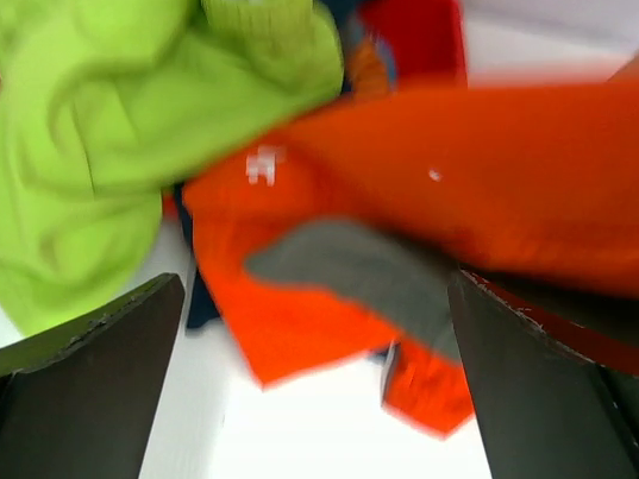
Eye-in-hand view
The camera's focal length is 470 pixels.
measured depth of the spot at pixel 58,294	35 centimetres
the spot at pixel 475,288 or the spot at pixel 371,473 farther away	the spot at pixel 371,473
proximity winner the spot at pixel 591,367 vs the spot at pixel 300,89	the spot at pixel 591,367
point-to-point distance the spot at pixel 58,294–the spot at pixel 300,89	25 centimetres
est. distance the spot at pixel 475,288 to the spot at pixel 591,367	5 centimetres
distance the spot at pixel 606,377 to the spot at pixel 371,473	37 centimetres
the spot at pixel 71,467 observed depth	8 centimetres
